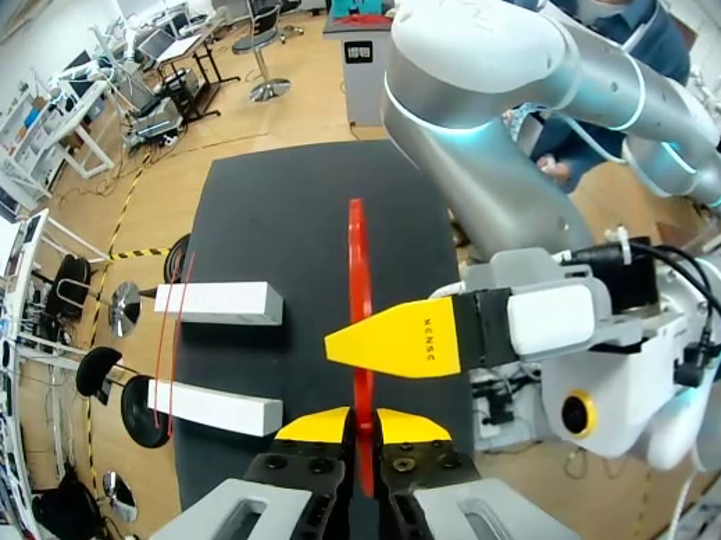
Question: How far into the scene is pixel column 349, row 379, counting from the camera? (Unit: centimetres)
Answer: Somewhere near 57cm.

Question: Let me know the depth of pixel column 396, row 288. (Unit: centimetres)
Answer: Roughly 64cm from the viewpoint.

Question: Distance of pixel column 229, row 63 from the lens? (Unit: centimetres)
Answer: Close to 259cm.

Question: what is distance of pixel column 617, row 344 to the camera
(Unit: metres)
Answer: About 0.09m.

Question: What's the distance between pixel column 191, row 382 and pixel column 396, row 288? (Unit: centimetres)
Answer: About 53cm apart.

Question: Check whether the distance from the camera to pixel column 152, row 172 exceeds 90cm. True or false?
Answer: true

